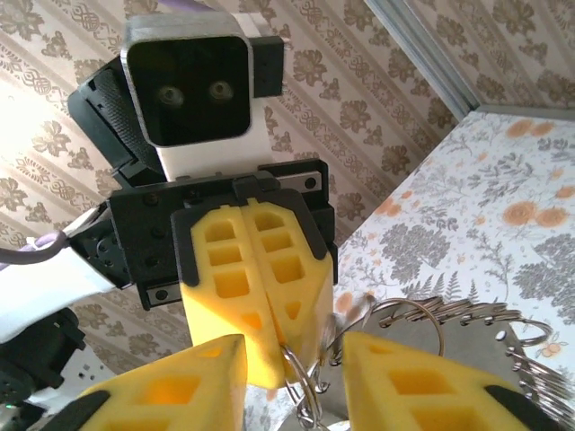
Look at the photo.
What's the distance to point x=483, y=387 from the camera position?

Roughly 6.2 centimetres

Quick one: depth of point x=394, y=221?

Roughly 66.0 centimetres

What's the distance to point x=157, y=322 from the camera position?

Roughly 80.9 centimetres

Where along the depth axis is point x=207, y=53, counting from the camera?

Roughly 11.8 centimetres

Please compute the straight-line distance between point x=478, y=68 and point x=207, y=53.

Roughly 67.0 centimetres

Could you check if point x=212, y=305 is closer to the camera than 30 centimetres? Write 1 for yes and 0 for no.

1

